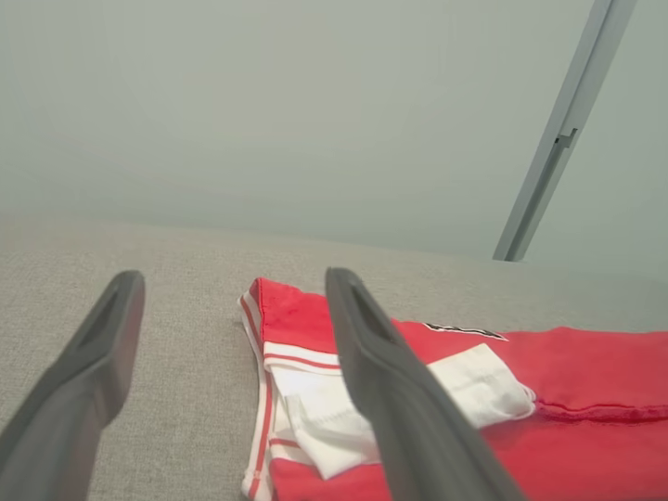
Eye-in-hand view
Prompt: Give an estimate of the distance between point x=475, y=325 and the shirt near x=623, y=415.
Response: about 12 centimeters

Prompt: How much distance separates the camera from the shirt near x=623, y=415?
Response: about 33 centimeters

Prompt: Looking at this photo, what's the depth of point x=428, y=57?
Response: about 76 centimeters

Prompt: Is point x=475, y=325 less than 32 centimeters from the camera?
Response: no

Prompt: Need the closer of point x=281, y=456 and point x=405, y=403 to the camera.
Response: point x=405, y=403

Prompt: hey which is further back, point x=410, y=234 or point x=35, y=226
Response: point x=410, y=234

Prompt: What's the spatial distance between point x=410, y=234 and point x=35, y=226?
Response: about 65 centimeters

